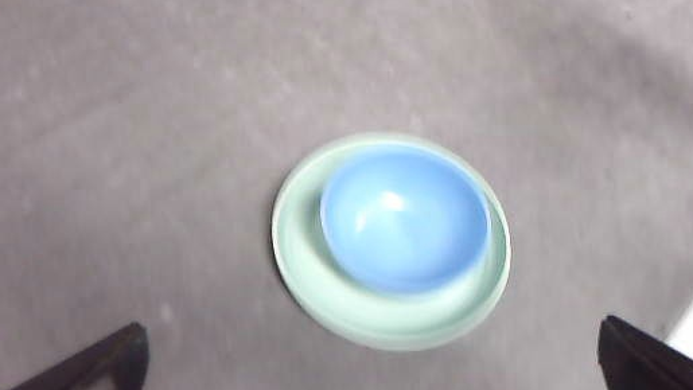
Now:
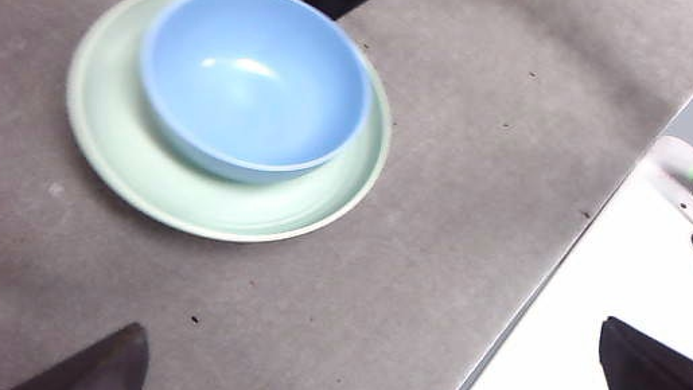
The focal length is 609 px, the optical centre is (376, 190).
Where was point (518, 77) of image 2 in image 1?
[594, 178]
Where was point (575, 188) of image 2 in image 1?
[650, 302]
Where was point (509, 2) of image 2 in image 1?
[585, 95]
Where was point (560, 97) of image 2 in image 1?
[636, 199]
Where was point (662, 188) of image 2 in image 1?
out of view
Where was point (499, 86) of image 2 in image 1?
[575, 190]
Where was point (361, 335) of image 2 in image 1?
out of view
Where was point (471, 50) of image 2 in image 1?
[546, 151]
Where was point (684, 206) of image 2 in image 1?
out of view
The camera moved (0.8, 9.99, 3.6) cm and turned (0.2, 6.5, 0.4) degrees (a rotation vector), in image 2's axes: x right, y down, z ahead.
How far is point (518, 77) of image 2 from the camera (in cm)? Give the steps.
Match in image 1: (594, 178)
Lens distortion: small
Without the rotation = (594, 178) rotated by (-0.2, -6.5, -0.4) degrees = (519, 179)
Disparity in y = 179 − 77 = 102 px
Pixels from centre = 179 − 190 = -11 px
Depth = (focal length × move down − pixels from centre × move ahead) / disparity = (609 × 9.99 − (-11) × 3.6) / 102 = (6083.91 − (-39.6)) / 102 = 6123.51 / 102 = 60.0 cm
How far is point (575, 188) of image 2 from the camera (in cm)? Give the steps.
Match in image 1: (650, 302)
Lens distortion: small
Without the rotation = (650, 302) rotated by (-0.2, -6.5, -0.4) degrees = (572, 298)
Disparity in y = 298 − 188 = 110 px
Pixels from centre = 298 − 190 = 108 px
Depth = (focal length × move down − pixels from centre × move ahead) / disparity = (609 × 9.99 − 108 × 3.6) / 110 = (6083.91 − 388.8) / 110 = 5695.11 / 110 = 51.8 cm
